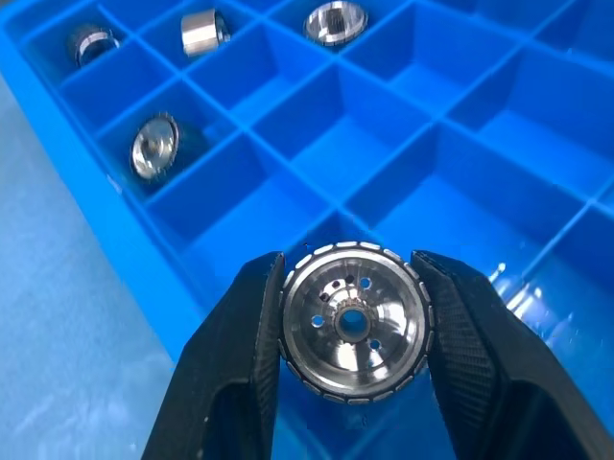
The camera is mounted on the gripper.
the spot at 6,342 distance to camera = 18 cm
the spot at 143,163 distance to camera = 18 cm
the spot at 551,417 distance to camera = 5 cm
the metal rollers at 352,333 distance to camera = 8 cm
the spot at 448,203 distance to camera = 15 cm
the spot at 193,27 distance to camera = 20 cm
the metal rollers at 352,333 to the spot at 173,222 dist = 10 cm
